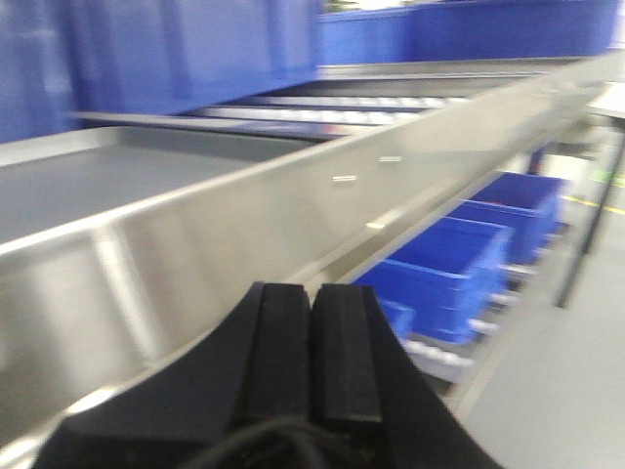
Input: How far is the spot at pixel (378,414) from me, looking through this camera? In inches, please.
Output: About 2.9 in
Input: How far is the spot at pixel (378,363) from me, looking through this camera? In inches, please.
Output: About 3.4 in
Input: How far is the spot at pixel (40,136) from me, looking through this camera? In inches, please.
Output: About 18.1 in
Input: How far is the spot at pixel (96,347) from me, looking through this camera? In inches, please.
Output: About 6.2 in
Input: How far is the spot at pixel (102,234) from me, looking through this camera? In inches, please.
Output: About 6.3 in
